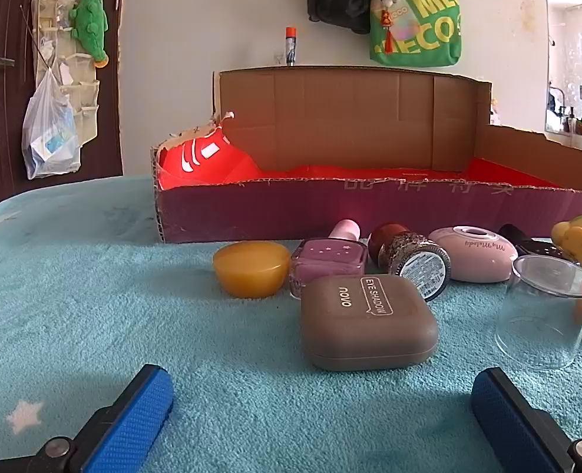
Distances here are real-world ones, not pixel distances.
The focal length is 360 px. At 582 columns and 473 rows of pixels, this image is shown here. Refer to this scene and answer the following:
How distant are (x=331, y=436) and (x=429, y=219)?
0.17 meters

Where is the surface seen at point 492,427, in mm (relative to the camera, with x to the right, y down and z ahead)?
(55, 52, 79)

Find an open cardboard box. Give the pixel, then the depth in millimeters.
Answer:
(370,209), 224 millimeters

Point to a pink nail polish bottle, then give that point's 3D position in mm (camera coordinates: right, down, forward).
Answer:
[330, 261], at (18, 11, 164)

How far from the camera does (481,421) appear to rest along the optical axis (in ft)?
0.28

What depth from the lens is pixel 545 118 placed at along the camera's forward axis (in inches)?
46.79

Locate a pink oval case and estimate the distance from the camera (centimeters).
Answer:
(471, 253), 16.5 centimeters

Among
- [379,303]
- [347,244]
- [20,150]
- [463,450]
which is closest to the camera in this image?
[463,450]

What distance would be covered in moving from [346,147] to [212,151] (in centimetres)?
17.8

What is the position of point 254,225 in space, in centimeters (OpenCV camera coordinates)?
(-2.3, -0.7, 23.0)

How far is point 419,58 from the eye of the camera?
41.86 inches

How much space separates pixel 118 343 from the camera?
0.13 m

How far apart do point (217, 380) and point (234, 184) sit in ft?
0.42

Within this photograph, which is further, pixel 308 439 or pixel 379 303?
pixel 379 303

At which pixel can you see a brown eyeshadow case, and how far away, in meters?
(367, 321), 0.116 meters

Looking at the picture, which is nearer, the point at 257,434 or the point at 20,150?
the point at 257,434

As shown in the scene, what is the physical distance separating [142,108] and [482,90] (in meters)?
1.28

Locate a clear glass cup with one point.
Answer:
(544, 312)

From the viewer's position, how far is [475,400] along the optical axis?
0.09 meters

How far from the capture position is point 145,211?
0.32 meters

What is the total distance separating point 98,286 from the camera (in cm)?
17.9

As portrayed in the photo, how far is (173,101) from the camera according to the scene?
1.30 metres
